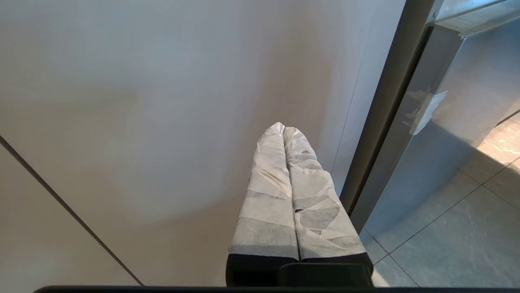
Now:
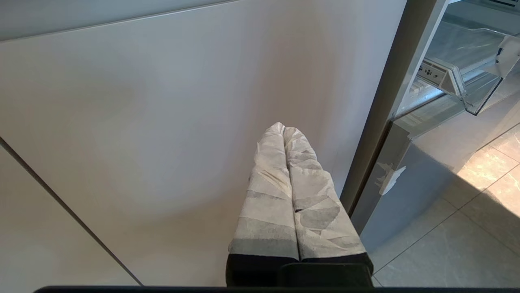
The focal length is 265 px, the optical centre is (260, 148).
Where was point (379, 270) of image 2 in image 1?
[395, 250]
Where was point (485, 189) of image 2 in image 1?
[509, 164]
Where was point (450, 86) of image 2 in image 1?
out of view
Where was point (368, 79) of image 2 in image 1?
out of view
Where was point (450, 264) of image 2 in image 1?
[477, 243]
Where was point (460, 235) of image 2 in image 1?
[485, 211]
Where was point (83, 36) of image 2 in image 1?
out of view
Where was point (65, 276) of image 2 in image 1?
out of view
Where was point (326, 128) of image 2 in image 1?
[349, 18]
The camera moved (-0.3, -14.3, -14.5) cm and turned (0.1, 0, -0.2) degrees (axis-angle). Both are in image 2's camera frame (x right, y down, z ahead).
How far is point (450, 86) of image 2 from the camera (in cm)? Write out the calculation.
In image 1: out of view, so can't triangulate
Depth by eye ~ 52.0 cm
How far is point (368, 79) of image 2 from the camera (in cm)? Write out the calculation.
In image 1: out of view, so can't triangulate
Depth by eye ~ 48.8 cm
